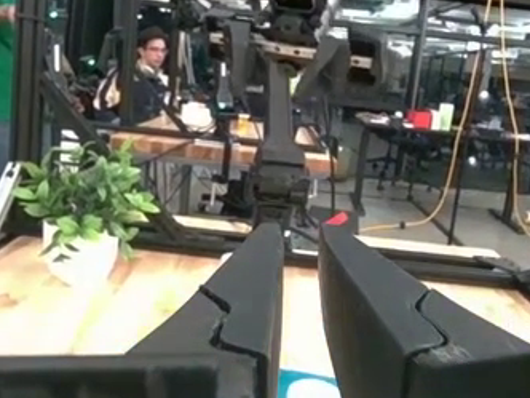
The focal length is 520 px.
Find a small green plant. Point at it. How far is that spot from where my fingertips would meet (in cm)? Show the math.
Where the fingertips would meet: pixel (311, 253), depth: about 10.9 cm
Small green plant: pixel (79, 192), depth: about 59.9 cm
Ahead = object depth - fingertip depth = 59.9 - 10.9 = 49.0 cm
Right of the fingertips: about -22.0 cm
Down from the fingertips: about 1.4 cm
Distance = sqrt(ahead^2 + right^2 + down^2) = sqrt(49.0^2 + (-22.0)^2 + 1.4^2) = 53.7 cm
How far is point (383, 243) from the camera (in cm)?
84.3
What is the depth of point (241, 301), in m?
0.071
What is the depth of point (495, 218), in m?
4.051
